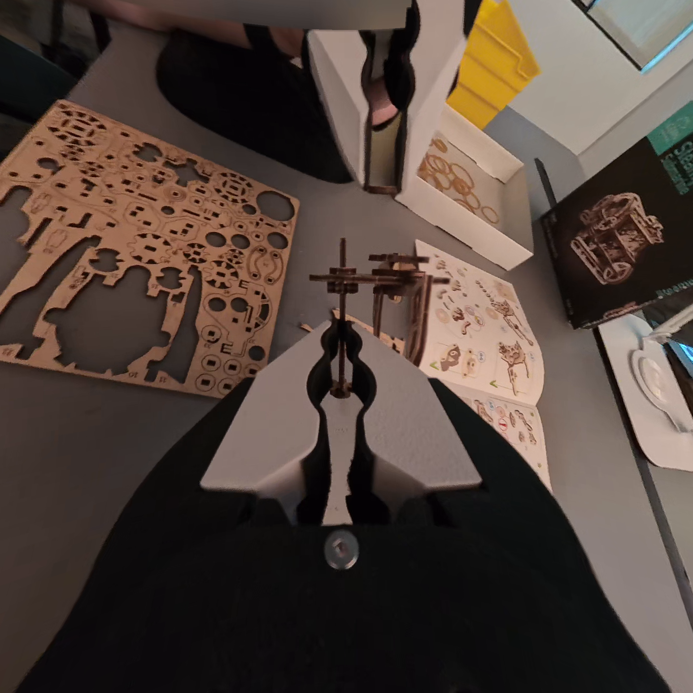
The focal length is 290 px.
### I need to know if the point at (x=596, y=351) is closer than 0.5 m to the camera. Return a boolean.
true

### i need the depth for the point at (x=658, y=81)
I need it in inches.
88.5 in

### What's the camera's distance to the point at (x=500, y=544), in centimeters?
5.4 cm

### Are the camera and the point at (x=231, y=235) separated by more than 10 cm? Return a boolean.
true

